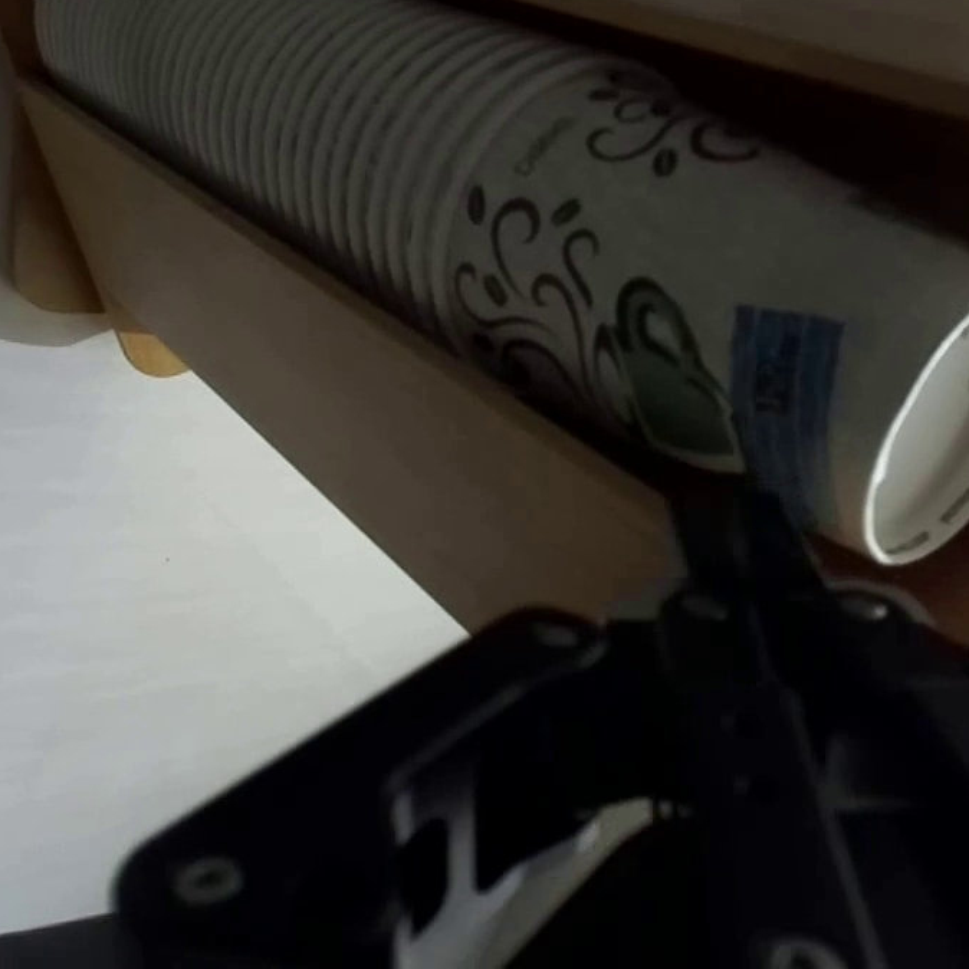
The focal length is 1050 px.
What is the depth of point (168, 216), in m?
0.346
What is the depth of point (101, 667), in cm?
62.7
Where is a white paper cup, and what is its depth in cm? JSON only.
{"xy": [695, 295], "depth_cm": 19.9}
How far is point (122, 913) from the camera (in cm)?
7.8
